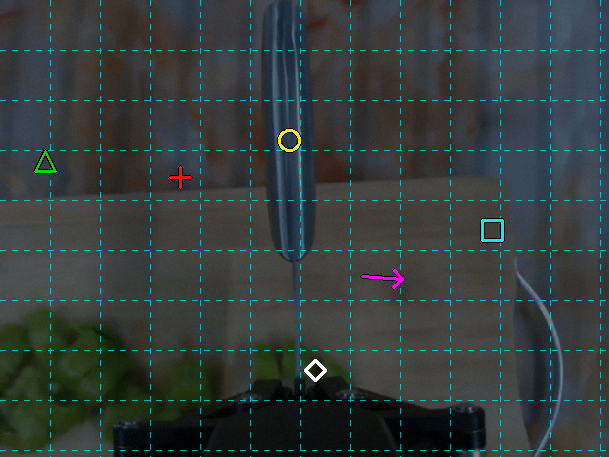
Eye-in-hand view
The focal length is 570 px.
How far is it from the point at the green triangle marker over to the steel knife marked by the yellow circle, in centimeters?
Roughly 28.3 centimeters.
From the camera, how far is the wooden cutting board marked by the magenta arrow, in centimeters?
Roughly 35.6 centimeters.
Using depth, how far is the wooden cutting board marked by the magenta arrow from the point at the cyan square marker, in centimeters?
Roughly 6.4 centimeters.
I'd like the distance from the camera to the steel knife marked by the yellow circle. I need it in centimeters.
Roughly 16.9 centimeters.
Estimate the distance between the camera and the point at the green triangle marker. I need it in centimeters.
Roughly 39.2 centimeters.
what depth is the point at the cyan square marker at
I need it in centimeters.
Roughly 35.8 centimeters.
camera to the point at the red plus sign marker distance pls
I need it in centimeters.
Roughly 38.7 centimeters.
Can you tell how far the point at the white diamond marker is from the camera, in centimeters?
Roughly 35.2 centimeters.
